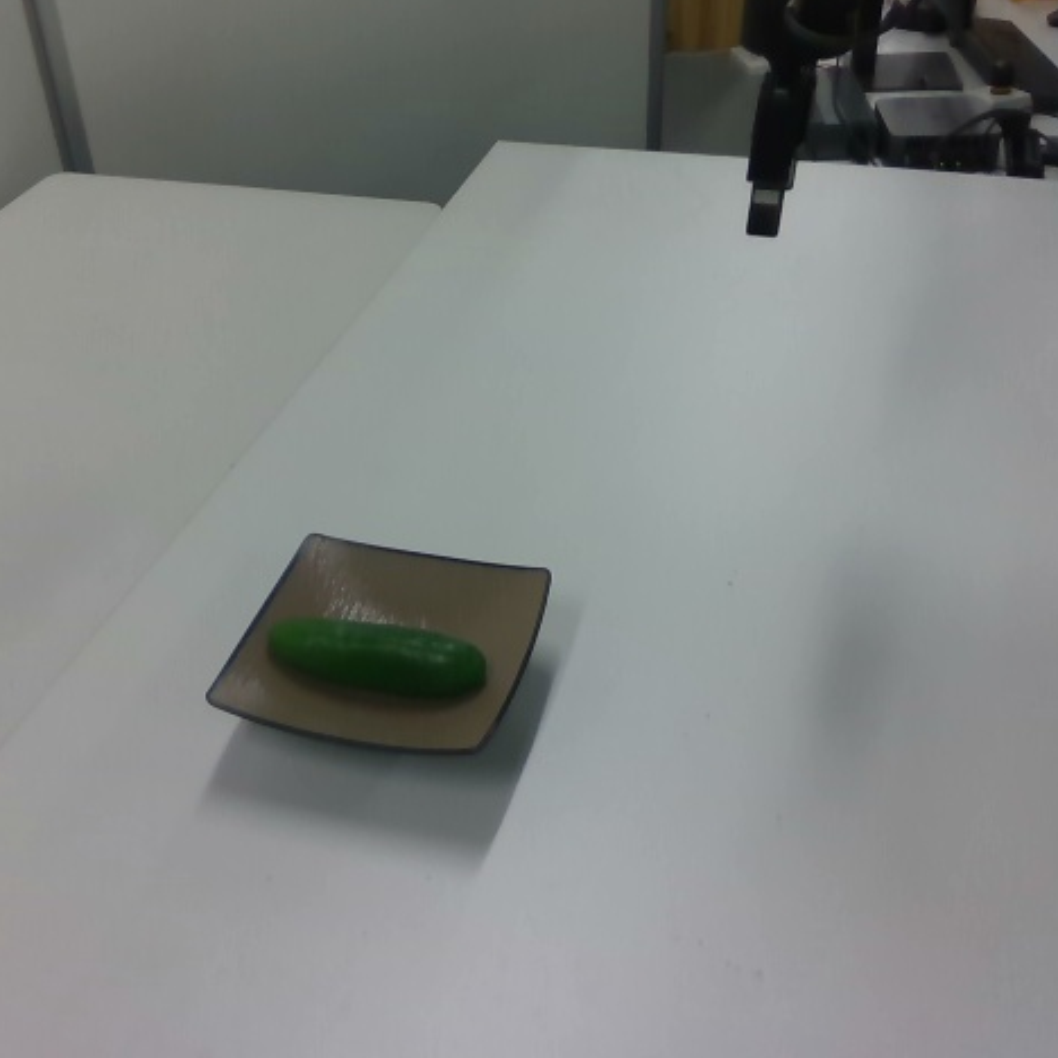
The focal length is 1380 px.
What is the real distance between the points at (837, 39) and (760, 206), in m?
0.115
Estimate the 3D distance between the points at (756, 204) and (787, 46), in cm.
10.3
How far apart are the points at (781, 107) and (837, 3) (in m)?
0.073
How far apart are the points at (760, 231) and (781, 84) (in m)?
0.098
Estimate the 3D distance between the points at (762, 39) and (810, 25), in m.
0.031
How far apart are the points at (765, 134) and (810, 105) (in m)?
0.053
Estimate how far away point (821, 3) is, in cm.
87.7
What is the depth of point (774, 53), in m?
0.900
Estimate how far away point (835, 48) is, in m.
0.897
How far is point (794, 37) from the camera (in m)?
0.889
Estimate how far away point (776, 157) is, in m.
1.016
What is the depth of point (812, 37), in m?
0.888
